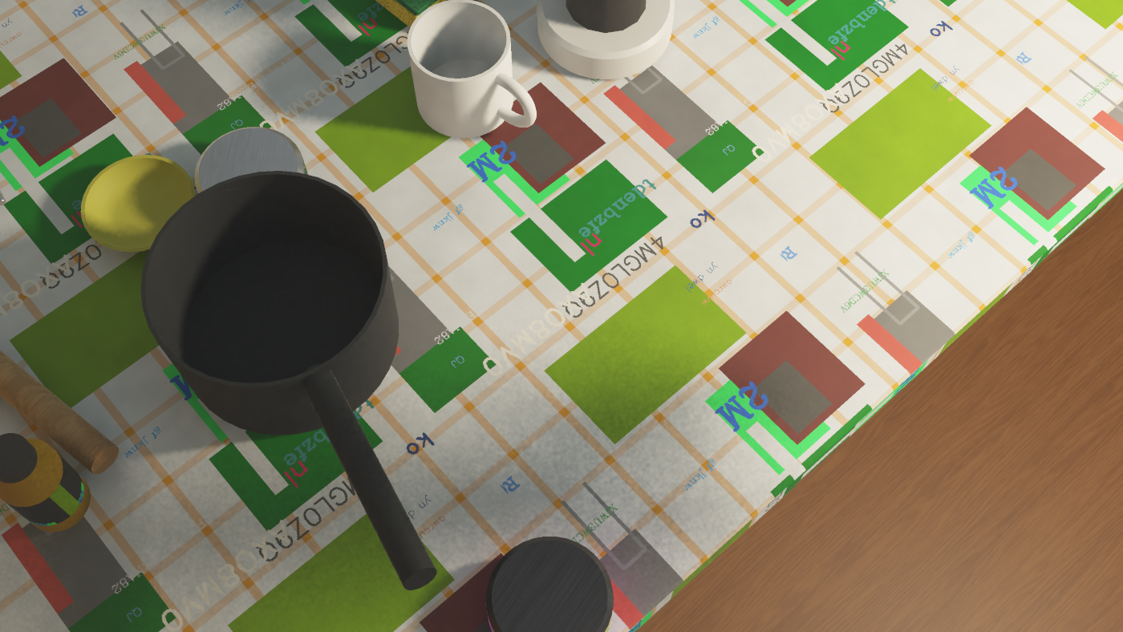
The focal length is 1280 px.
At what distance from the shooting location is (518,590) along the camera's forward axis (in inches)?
33.47

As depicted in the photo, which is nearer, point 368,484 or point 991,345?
point 368,484

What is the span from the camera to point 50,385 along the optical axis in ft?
3.128

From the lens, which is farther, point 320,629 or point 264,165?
point 264,165

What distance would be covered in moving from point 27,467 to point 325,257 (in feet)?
0.898

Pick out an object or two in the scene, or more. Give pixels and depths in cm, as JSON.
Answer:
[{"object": "mug", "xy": [462, 54], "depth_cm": 107.7}, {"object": "bottle", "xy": [41, 484], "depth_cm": 84.4}]

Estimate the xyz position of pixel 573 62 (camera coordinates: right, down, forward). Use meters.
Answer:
(0.010, -0.211, 1.064)

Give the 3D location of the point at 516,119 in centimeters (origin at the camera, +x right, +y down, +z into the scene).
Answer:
(-3.6, -15.8, 102.9)

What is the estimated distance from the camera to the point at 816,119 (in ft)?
3.481

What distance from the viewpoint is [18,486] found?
0.836 metres

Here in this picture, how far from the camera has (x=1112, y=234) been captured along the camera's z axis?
6.152 feet

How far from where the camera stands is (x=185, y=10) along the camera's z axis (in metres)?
1.110

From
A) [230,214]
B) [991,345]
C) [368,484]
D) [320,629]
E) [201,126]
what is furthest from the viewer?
[991,345]

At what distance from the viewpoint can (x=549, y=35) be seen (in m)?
1.060

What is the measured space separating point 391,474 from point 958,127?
0.542 meters

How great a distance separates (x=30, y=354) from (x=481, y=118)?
39.1cm

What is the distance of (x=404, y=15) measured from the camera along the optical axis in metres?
1.091

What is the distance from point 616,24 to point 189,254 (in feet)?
1.271
